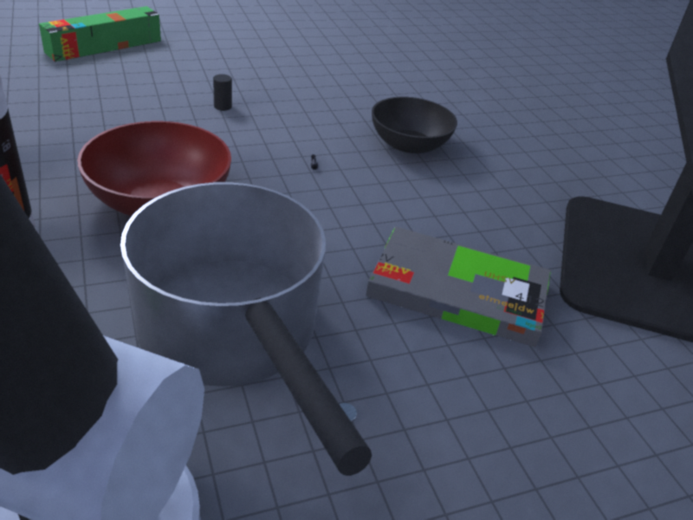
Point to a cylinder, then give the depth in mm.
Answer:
(223, 92), 928 mm

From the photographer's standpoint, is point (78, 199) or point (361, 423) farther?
point (78, 199)

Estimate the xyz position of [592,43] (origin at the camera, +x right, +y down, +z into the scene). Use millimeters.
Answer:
(480, -421, 1315)

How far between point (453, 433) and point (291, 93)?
62.5 centimetres

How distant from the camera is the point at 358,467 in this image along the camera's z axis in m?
0.395

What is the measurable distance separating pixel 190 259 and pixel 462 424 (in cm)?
30.7

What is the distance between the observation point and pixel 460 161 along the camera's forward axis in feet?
2.967

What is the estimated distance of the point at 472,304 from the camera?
65.0 cm

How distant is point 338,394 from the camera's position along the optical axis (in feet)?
1.885

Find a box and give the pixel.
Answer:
[462, 285]

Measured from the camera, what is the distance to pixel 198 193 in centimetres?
63.2

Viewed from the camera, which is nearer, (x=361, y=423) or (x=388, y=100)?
(x=361, y=423)

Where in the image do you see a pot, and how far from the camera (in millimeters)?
(229,266), 683 millimeters

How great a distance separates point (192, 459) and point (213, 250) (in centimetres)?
23.2

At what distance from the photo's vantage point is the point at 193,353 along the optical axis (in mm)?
544

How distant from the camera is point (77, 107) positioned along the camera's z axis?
2.986 ft

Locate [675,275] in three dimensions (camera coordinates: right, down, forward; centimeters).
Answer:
(36.0, 1.7, 74.0)

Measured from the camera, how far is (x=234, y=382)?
0.568 meters

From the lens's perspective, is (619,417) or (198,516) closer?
(198,516)

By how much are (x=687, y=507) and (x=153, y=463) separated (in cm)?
41.1
